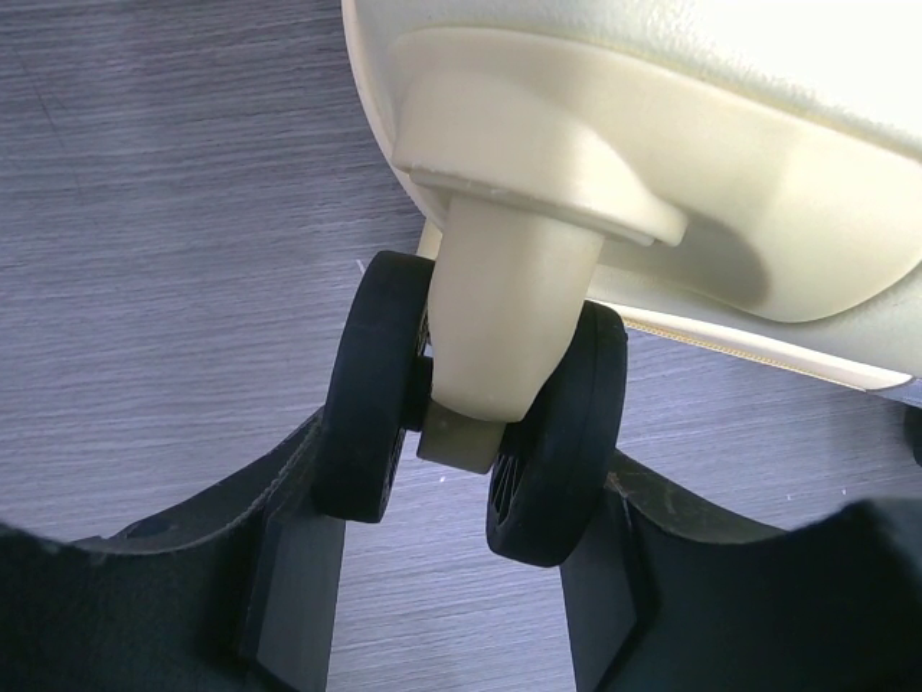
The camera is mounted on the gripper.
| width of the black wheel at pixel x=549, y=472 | 1.7 cm. |
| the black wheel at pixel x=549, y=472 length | 5.0 cm. |
